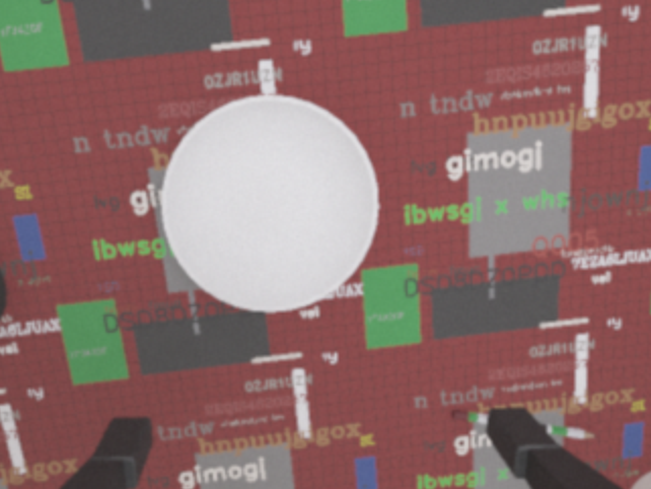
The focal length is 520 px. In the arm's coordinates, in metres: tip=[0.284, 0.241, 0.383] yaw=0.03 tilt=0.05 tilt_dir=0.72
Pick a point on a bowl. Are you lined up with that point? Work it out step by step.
Bowl: pixel (270, 203)
Spot straight below the gripper: (270, 218)
Gap right in the picture ≈ 0.000 m
Gap up in the picture ≈ 0.013 m
Picture right, in the arm's axes = (cos(yaw), sin(yaw)) = (cos(0.03), sin(0.03)) = (1.000, 0.030)
Picture up, in the arm's axes = (-sin(yaw), cos(yaw)) = (-0.030, 1.000)
Move = gap right × picture right + gap up × picture up = 0.000 × (1.000, 0.030) + 0.013 × (-0.030, 1.000) = (0.000, 0.013) m
Goal = tip + move = (0.284, 0.241) + (0.000, 0.013) = (0.284, 0.254) m
Distance to move = √(0.000² + 0.013²) = 0.013 m
Lined up (within 0.02 m)? 0.013 < 0.02, so yes
